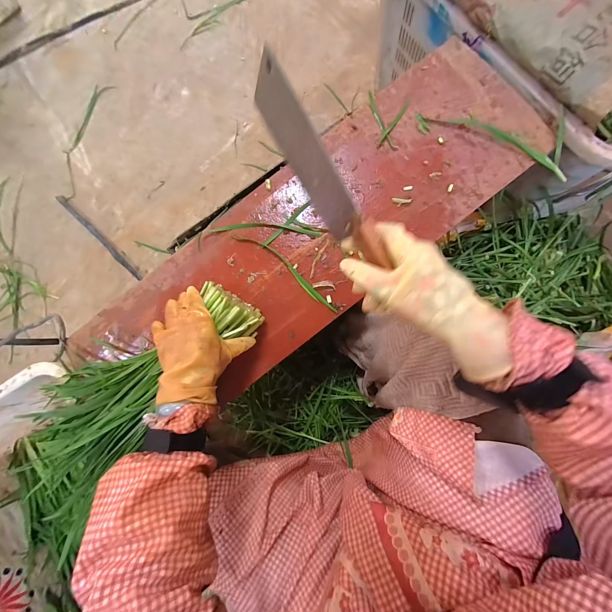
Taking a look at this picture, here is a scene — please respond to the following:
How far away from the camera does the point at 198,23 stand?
989mm

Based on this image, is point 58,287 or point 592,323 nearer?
point 592,323

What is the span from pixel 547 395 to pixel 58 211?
1364 millimetres

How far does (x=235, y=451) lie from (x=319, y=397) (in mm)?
218

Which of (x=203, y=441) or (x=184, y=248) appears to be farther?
(x=184, y=248)

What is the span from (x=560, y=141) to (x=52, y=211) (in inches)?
55.46

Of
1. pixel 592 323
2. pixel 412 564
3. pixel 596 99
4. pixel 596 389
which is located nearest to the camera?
pixel 596 389

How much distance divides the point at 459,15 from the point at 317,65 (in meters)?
0.623

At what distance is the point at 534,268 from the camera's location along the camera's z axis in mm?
569

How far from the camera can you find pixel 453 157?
46.6cm

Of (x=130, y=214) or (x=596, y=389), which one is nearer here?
(x=596, y=389)

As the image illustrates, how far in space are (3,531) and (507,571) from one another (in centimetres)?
100.8

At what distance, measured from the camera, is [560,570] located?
0.224 m

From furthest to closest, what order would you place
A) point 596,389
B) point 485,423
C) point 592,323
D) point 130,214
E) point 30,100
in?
point 30,100
point 130,214
point 592,323
point 485,423
point 596,389

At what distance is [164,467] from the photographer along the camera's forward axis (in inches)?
10.12

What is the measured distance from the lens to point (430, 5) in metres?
0.522

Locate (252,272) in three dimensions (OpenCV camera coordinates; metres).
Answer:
(-0.094, -0.058, 0.474)

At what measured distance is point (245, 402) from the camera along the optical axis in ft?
2.602

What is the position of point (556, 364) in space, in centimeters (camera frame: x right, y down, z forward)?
(20.0, 4.7, 21.6)

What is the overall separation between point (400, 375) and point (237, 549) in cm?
33.1

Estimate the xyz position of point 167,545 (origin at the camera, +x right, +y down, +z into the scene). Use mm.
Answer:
(-120, 207, 234)

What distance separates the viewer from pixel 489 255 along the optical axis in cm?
59.7

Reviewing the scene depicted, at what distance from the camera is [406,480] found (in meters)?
0.385
